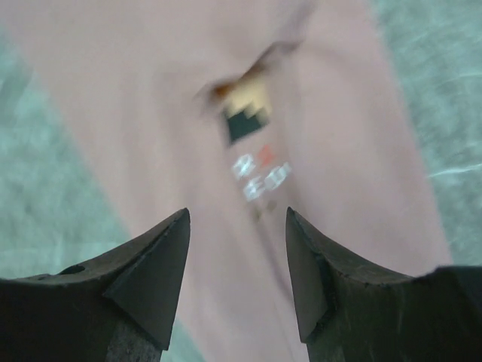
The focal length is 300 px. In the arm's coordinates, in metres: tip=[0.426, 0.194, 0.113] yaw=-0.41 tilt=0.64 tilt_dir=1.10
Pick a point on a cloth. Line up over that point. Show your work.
Cloth: at (126, 82)
Where the gripper would land: (236, 174)
Gap right in the picture ≈ -0.082 m
Gap up in the picture ≈ 0.072 m
Picture right, in the arm's axes = (cos(yaw), sin(yaw)) = (cos(-0.41), sin(-0.41)) = (0.917, -0.399)
Picture up, in the arm's axes = (-sin(yaw), cos(yaw)) = (0.399, 0.917)
Move = gap right × picture right + gap up × picture up = -0.082 × (0.917, -0.399) + 0.072 × (0.399, 0.917) = (-0.046, 0.099) m
Target = tip + move = (0.426, 0.194) + (-0.046, 0.099) = (0.380, 0.293) m
Distance to move = √((-0.046)² + 0.099²) = 0.109 m
Lined up to begin with (within 0.02 m)? 0.109 ≥ 0.02, so no
